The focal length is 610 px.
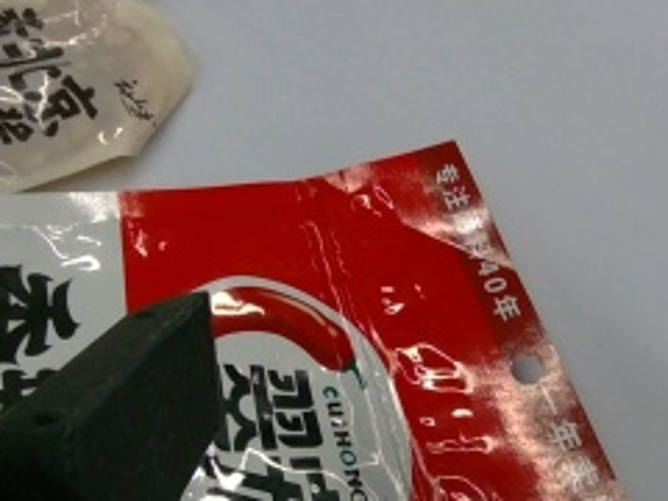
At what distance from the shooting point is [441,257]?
0.552 ft

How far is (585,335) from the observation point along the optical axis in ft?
0.55

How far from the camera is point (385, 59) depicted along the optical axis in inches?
9.13

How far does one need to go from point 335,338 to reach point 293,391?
1.8cm

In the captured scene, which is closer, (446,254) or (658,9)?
(446,254)

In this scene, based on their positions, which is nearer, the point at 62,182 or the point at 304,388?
the point at 304,388

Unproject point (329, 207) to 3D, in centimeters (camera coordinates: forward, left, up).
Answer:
(18.1, 0.1, 1.2)

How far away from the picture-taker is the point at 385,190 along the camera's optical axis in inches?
7.23

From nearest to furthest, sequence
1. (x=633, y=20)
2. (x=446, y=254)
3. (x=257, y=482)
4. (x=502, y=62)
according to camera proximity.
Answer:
1. (x=257, y=482)
2. (x=446, y=254)
3. (x=502, y=62)
4. (x=633, y=20)

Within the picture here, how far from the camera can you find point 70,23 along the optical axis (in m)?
0.21

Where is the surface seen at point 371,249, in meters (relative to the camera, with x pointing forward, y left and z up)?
(0.171, -0.011, 0.000)

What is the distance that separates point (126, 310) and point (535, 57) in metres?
0.19

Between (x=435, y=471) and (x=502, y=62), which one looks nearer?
(x=435, y=471)

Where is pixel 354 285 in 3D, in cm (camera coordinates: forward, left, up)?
(16.5, -0.6, -1.0)

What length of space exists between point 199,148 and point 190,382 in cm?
11.9

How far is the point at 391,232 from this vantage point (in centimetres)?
17.4

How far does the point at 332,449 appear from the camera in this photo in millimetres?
137

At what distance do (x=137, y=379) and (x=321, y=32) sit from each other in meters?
0.19

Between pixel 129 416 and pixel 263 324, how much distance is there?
0.09 m

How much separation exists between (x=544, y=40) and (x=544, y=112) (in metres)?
0.05

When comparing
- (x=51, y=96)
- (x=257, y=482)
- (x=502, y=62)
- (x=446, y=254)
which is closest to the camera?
(x=257, y=482)

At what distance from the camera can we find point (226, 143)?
195 mm

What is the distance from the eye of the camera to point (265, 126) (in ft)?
0.66
